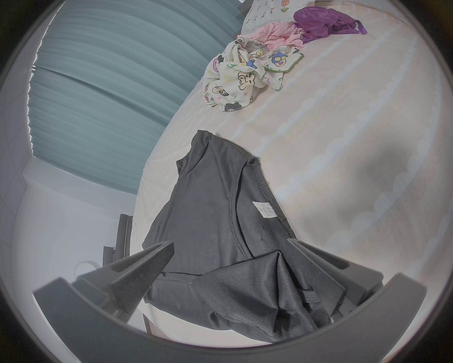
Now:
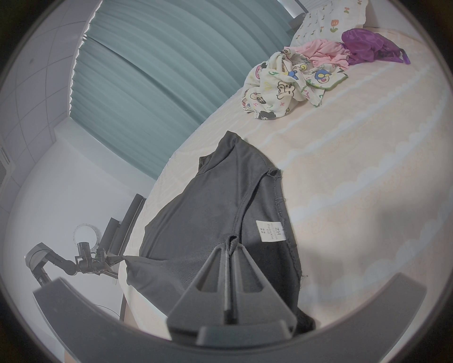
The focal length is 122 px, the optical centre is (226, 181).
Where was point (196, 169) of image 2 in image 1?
[176, 174]
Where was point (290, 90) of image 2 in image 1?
[251, 79]
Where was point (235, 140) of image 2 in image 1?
[208, 137]
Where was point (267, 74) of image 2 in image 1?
[226, 67]
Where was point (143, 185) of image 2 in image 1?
[125, 204]
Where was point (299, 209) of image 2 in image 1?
[282, 188]
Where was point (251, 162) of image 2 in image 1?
[228, 156]
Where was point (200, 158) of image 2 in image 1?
[177, 162]
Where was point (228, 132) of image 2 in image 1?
[199, 131]
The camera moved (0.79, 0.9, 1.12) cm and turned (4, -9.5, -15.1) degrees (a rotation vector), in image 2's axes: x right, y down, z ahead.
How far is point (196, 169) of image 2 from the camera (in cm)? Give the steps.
Match in image 1: (176, 174)
Lens distortion: small
With the camera's turn undone = (176, 174) rotated by (-4, 9.5, 15.1) degrees = (200, 173)
Disparity in x = 200 - 196 = 4 px, too small to triangulate
Estimated depth ≈ 41.8 cm
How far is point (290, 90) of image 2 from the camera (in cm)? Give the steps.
Match in image 1: (251, 79)
Lens distortion: too large to triangulate
Estimated depth ≈ 17.6 cm
